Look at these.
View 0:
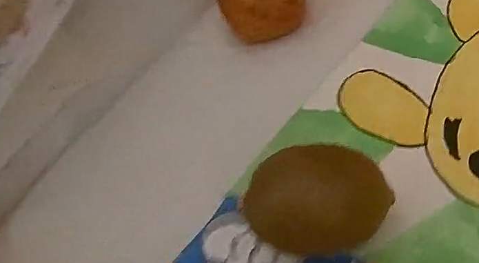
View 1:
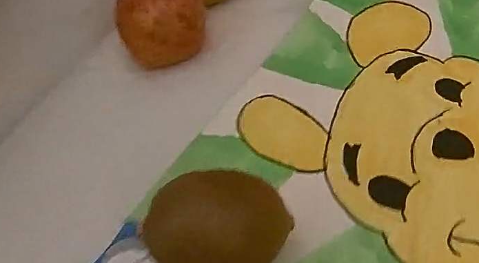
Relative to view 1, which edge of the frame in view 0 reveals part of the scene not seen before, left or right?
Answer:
left
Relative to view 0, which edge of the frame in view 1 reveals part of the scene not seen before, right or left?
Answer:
right
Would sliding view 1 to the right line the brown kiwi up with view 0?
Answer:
yes
